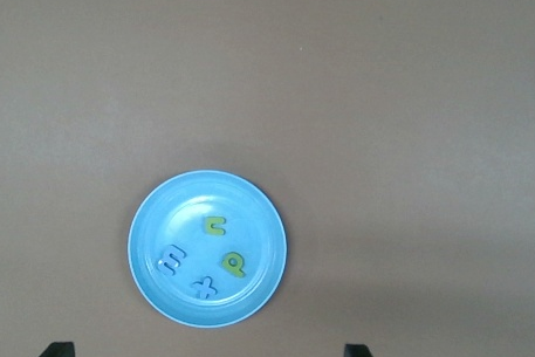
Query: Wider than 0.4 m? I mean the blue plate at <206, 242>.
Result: No
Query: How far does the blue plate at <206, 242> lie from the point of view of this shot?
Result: 58.8 cm
